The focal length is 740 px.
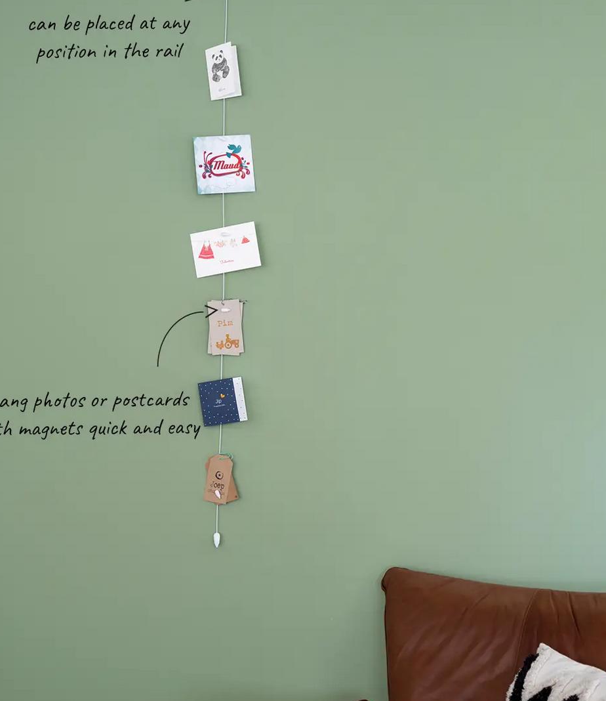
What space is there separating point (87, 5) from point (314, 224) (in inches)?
34.1

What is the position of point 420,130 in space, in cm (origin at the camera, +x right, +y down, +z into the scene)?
(32, -60, 200)

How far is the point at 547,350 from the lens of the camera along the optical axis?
1.97 meters

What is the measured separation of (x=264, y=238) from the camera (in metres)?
2.00

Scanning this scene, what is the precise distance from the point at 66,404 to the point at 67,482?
21 cm

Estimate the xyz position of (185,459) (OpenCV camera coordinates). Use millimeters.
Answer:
(-317, 294, 2001)

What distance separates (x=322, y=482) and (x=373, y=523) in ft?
0.57

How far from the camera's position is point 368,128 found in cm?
200

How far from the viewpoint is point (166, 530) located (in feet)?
6.54

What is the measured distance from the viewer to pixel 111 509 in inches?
78.7

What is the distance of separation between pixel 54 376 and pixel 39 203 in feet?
1.55

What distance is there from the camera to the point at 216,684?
1980mm

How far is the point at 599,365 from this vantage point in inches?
77.2

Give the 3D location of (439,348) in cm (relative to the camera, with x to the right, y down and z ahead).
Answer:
(37, 0, 199)

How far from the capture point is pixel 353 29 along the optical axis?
200cm

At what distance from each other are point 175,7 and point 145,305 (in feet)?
2.69

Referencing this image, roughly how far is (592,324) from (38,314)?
4.89ft

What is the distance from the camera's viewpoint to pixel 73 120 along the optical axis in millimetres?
2025
